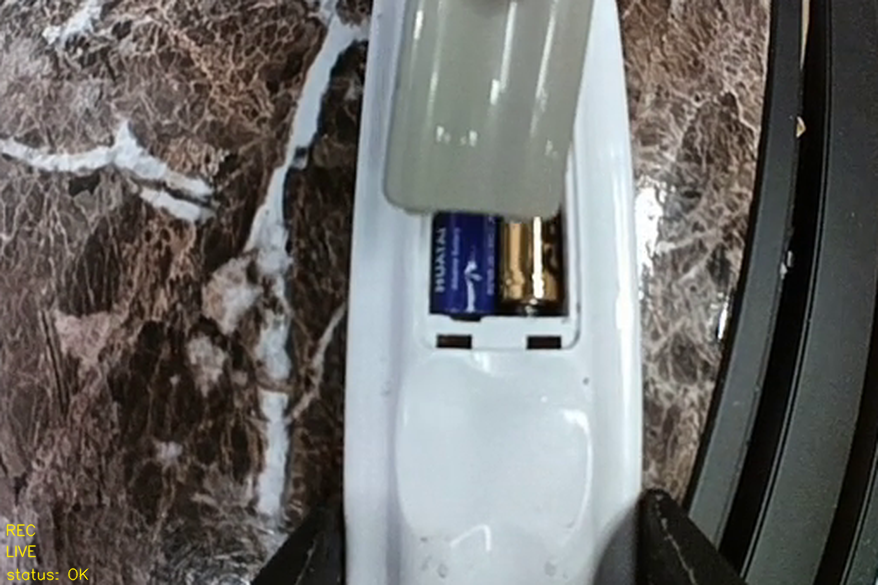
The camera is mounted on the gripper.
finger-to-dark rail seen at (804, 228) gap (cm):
9.4
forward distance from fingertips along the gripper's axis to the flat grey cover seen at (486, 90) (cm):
0.5
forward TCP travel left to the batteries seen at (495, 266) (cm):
1.9
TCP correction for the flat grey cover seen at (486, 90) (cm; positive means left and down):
+0.2, -7.2
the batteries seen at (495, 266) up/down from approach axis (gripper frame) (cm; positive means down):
-4.2
